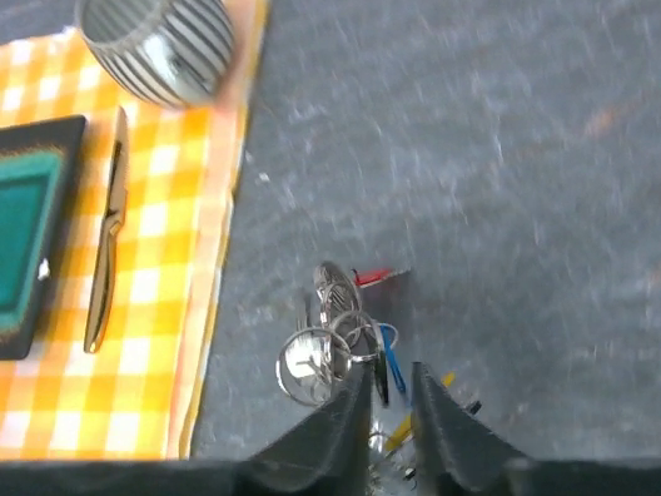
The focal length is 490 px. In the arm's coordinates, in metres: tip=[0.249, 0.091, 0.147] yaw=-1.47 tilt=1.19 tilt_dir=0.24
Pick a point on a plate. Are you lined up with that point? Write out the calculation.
Plate: at (40, 150)
Going straight down, the gripper lands at: (471, 407)
Offset right in the image ~ -0.354 m
Offset up in the image ~ 0.223 m
Image right, in the arm's axes = (cos(yaw), sin(yaw)) = (cos(-1.47), sin(-1.47)) = (0.101, -0.995)
Image up, in the arm's axes = (-sin(yaw), cos(yaw)) = (0.995, 0.101)
Move = offset right * image right + offset up * image up = -0.354 * (0.101, -0.995) + 0.223 * (0.995, 0.101) = (0.186, 0.375) m
New position = tip + move = (0.249, 0.091) + (0.186, 0.375) = (0.435, 0.466) m
Length of the move = sqrt(0.186**2 + 0.375**2) = 0.419 m
Lined up (within 0.02 m)? 0.419 >= 0.02, so no
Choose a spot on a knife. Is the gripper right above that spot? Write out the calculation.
Knife: at (118, 174)
Going straight down, the gripper lands at: (471, 407)
Offset right in the image ~ -0.279 m
Offset up in the image ~ 0.193 m
Image right, in the arm's axes = (cos(yaw), sin(yaw)) = (cos(-1.47), sin(-1.47)) = (0.101, -0.995)
Image up, in the arm's axes = (-sin(yaw), cos(yaw)) = (0.995, 0.101)
Move = offset right * image right + offset up * image up = -0.279 * (0.101, -0.995) + 0.193 * (0.995, 0.101) = (0.164, 0.297) m
New position = tip + move = (0.249, 0.091) + (0.164, 0.297) = (0.413, 0.388) m
Length of the move = sqrt(0.164**2 + 0.297**2) = 0.339 m
Lined up (within 0.02 m)? 0.339 >= 0.02, so no
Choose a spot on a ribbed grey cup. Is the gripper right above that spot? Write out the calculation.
Ribbed grey cup: at (165, 49)
Going straight down, the gripper lands at: (471, 407)
Offset right in the image ~ -0.179 m
Offset up in the image ~ 0.231 m
Image right, in the arm's axes = (cos(yaw), sin(yaw)) = (cos(-1.47), sin(-1.47)) = (0.101, -0.995)
Image up, in the arm's axes = (-sin(yaw), cos(yaw)) = (0.995, 0.101)
Move = offset right * image right + offset up * image up = -0.179 * (0.101, -0.995) + 0.231 * (0.995, 0.101) = (0.212, 0.201) m
New position = tip + move = (0.249, 0.091) + (0.212, 0.201) = (0.461, 0.292) m
Length of the move = sqrt(0.212**2 + 0.201**2) = 0.292 m
Lined up (within 0.02 m)? 0.292 >= 0.02, so no
